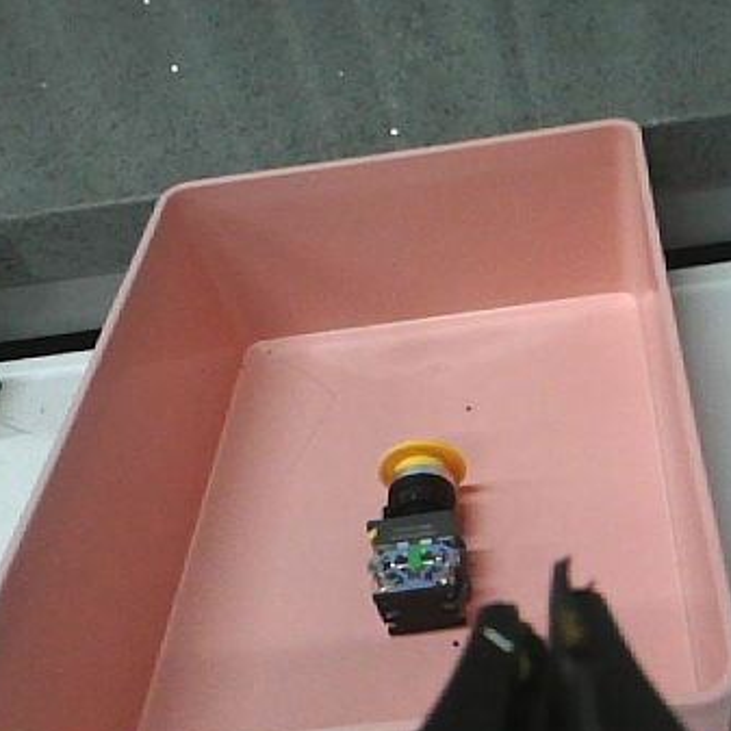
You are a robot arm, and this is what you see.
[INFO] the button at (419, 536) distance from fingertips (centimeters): 31.9
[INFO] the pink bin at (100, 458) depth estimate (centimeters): 42.6
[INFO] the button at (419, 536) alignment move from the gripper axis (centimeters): 4.8 left; 13.6 down
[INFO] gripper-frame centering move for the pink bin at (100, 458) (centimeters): 17.3 left; 10.4 down
